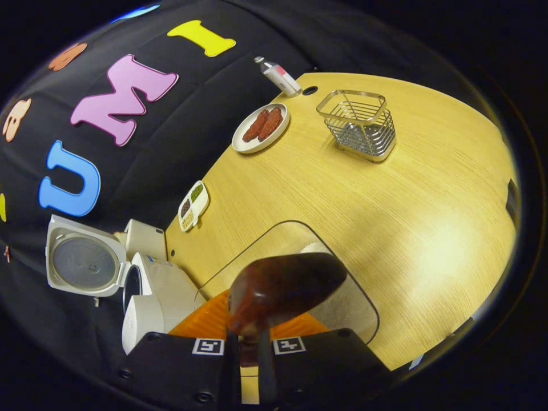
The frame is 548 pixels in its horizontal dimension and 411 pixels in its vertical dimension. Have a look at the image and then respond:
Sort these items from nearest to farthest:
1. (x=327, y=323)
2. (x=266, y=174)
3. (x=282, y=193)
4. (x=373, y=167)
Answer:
(x=327, y=323)
(x=373, y=167)
(x=282, y=193)
(x=266, y=174)

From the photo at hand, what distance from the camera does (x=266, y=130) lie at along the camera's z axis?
0.46m

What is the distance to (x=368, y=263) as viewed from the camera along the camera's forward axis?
0.20 metres

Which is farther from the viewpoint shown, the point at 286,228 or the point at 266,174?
the point at 266,174

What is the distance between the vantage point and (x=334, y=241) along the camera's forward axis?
24.5 centimetres

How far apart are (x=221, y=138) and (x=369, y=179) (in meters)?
0.60

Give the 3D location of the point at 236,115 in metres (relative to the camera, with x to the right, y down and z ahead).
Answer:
(-0.138, -0.413, 0.639)

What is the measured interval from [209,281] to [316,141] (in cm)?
41.2

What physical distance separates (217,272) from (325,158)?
0.35 metres

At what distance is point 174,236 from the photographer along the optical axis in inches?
22.67

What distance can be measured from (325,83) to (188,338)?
2.131 ft

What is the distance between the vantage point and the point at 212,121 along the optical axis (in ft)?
1.98

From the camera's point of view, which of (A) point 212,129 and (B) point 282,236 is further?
(A) point 212,129

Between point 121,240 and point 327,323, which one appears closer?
point 327,323

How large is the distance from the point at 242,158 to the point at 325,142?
254 mm

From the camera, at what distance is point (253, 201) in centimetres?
39.7

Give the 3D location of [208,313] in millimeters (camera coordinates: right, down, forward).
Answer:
(-38, 77, 90)

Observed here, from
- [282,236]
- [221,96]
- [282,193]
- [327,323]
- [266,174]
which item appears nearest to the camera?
[327,323]

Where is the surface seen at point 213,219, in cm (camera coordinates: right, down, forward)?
(-15.8, 4.2, 46.1)

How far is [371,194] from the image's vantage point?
0.24 m

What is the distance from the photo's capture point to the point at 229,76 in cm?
53.1

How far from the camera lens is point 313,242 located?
264 mm

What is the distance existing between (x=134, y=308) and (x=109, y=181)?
23.73 inches
